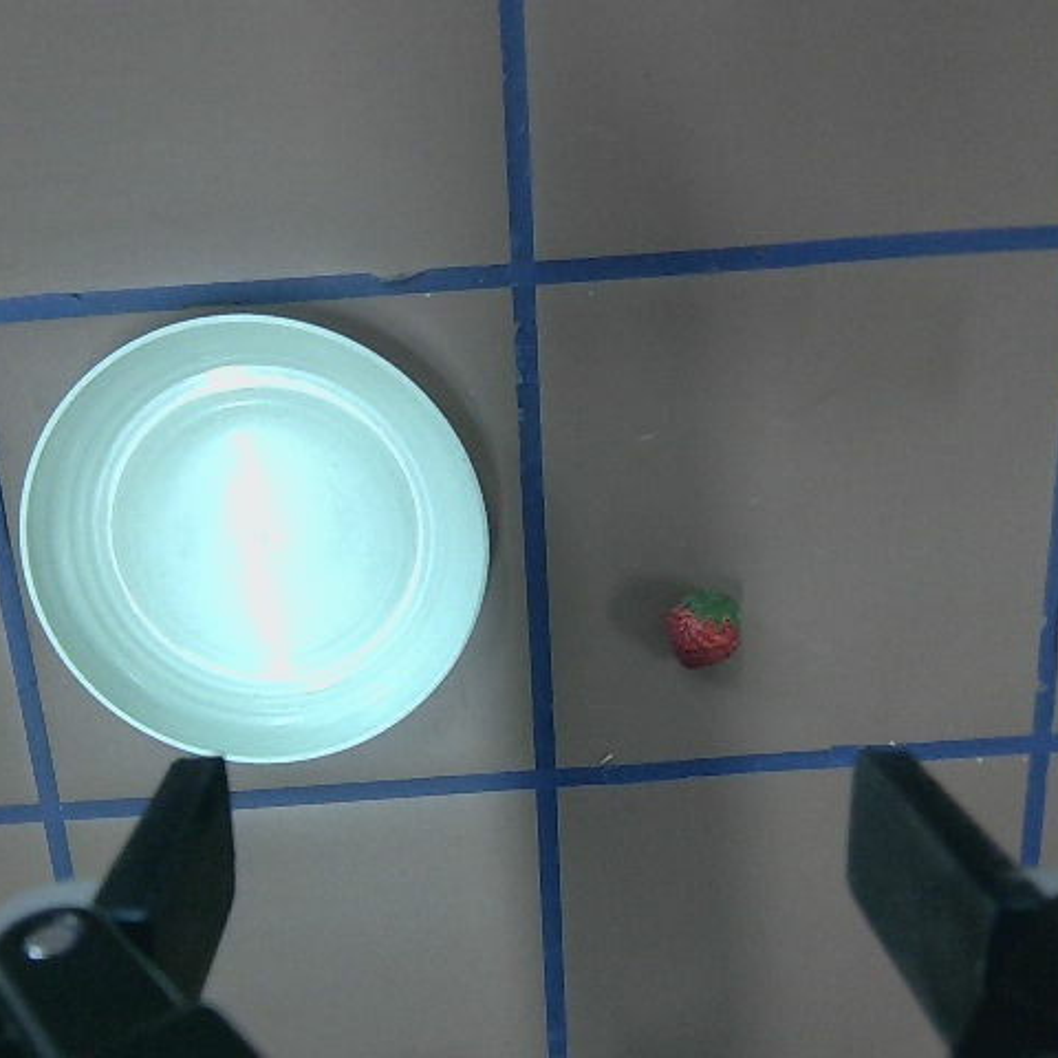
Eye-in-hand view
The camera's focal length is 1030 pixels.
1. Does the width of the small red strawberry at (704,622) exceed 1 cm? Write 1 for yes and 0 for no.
1
